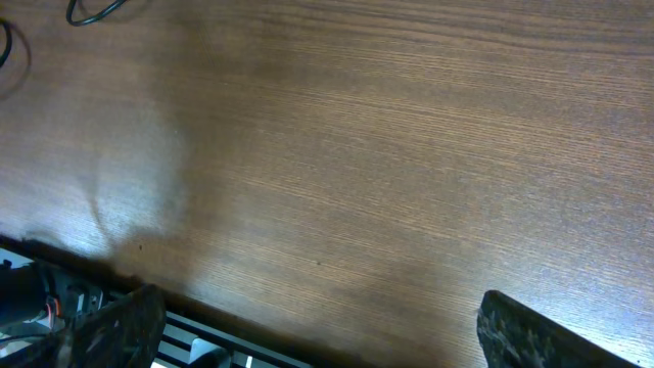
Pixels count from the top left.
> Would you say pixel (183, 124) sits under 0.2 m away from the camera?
no
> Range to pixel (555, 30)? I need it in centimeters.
28.7 cm
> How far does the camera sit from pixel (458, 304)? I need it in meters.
0.298 m
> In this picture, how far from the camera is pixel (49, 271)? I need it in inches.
15.4 in
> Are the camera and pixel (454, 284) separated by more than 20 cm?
yes
